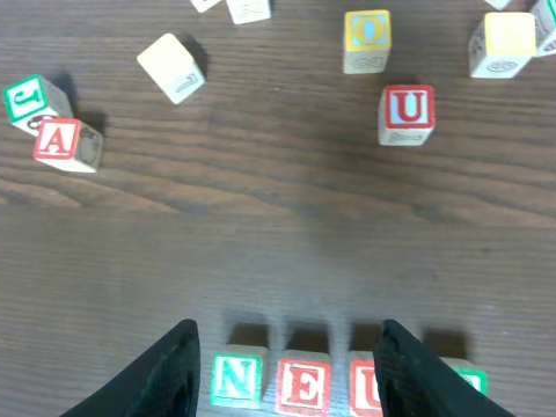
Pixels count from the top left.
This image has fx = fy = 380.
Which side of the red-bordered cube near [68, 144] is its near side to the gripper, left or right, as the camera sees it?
right
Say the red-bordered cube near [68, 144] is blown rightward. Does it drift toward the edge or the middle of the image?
the middle
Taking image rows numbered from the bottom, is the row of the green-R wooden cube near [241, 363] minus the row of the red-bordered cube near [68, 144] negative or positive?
negative
